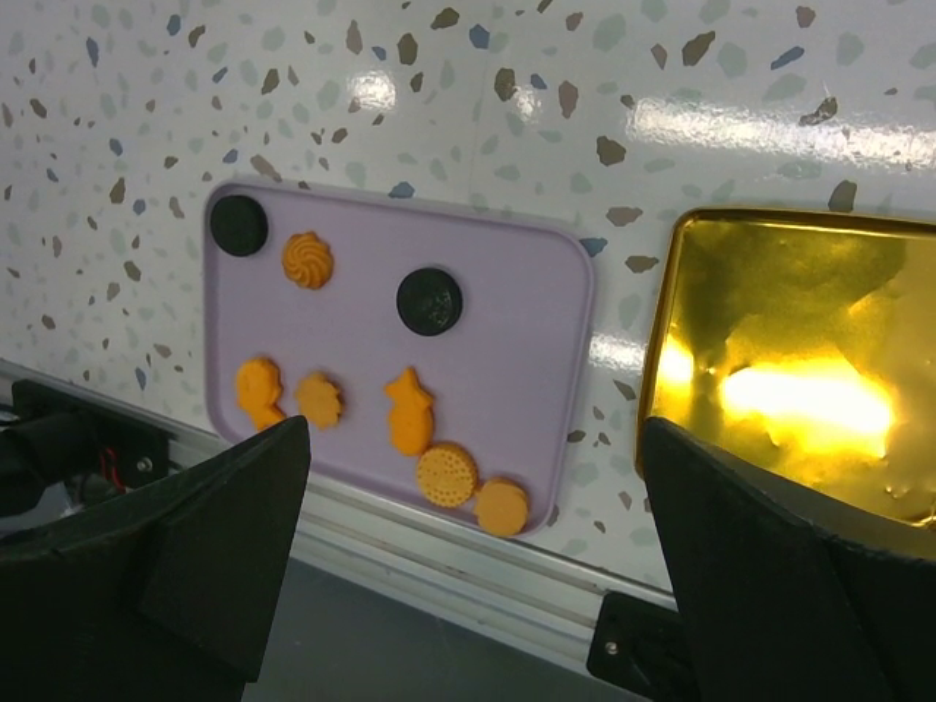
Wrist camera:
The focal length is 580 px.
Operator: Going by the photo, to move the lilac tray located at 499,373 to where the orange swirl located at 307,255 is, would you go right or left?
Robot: Left
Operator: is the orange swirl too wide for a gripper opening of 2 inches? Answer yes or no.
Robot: No
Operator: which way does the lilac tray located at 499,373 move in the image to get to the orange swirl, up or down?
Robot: Up
